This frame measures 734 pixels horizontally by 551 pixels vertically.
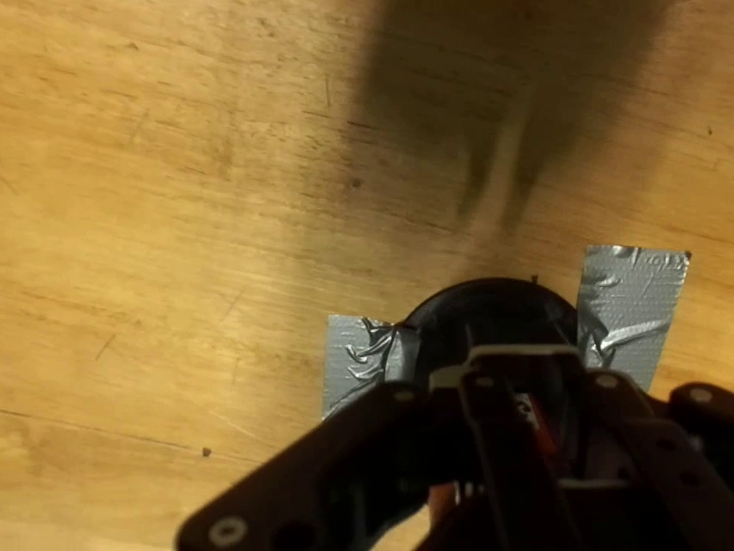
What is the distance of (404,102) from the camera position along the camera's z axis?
8.86 inches

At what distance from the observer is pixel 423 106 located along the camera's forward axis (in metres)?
0.225

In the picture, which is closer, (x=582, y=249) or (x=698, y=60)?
(x=698, y=60)

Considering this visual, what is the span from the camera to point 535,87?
0.220 m

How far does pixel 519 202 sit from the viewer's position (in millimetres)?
239

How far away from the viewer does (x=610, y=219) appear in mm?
240

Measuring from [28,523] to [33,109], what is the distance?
233 millimetres

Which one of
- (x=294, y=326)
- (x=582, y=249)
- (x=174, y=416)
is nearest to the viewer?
(x=582, y=249)

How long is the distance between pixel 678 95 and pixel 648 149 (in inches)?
0.92

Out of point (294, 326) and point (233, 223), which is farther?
point (294, 326)

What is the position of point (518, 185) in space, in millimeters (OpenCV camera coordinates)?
(65, -39, 236)

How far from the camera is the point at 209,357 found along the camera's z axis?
279mm

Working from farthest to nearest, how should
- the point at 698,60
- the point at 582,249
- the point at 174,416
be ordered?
the point at 174,416 → the point at 582,249 → the point at 698,60

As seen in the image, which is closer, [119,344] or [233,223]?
[233,223]

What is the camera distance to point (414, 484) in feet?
0.391

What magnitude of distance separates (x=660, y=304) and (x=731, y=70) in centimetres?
10.5

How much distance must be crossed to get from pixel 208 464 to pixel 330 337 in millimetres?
105

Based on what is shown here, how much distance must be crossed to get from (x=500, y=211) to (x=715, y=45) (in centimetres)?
10.4

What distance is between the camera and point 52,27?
22.2cm

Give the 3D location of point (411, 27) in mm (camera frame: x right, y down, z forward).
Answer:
(17, -94, 214)

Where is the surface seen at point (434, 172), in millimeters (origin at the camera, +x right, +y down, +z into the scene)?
(29, -44, 236)

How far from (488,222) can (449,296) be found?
0.127 ft

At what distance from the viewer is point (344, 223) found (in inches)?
9.74
